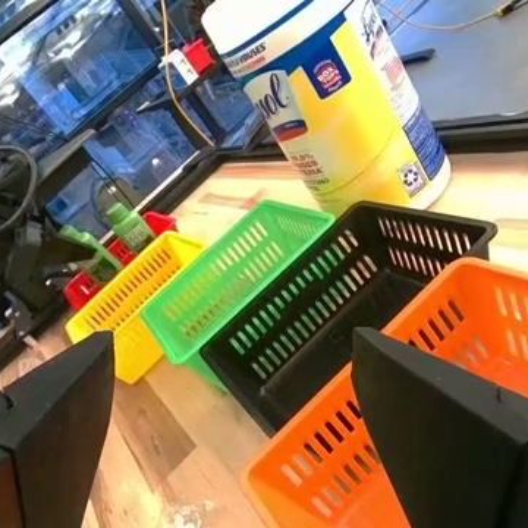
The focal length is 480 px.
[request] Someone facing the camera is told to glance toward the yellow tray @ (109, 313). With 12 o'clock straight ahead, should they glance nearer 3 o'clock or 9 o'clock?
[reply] 3 o'clock
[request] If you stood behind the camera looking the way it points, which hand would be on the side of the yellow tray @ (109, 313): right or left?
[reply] left
